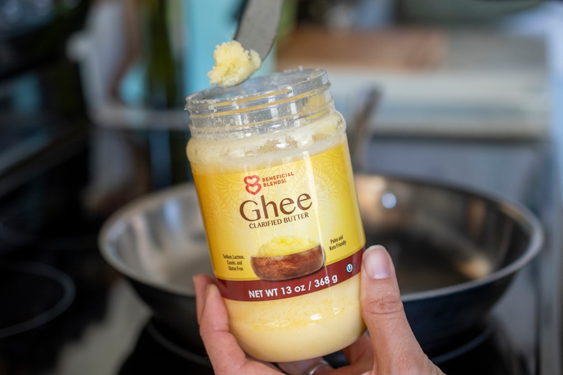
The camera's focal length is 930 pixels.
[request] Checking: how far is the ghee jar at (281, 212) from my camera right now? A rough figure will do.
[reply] about 42cm
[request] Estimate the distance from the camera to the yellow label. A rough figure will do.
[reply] about 42cm
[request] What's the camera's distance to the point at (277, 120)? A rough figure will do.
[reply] about 43cm
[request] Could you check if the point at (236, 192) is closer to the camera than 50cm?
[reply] yep
